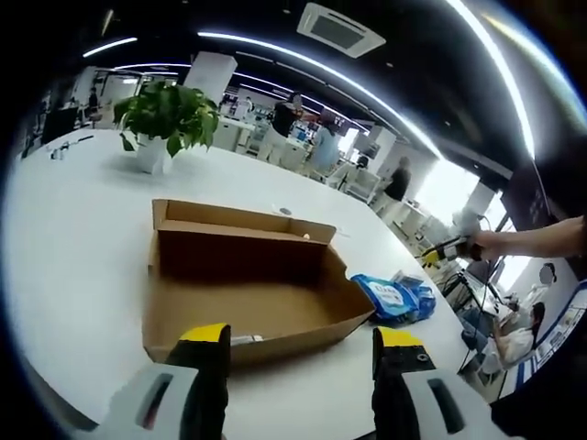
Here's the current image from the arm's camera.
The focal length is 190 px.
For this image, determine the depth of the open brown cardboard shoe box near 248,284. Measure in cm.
30.7 cm
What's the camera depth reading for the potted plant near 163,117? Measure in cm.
32.2 cm
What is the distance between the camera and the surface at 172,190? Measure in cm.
42.6 cm
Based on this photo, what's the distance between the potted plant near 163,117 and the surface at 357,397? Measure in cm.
70.5 cm
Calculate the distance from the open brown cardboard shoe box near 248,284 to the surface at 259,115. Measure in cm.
536.7 cm
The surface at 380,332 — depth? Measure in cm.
10.1 cm
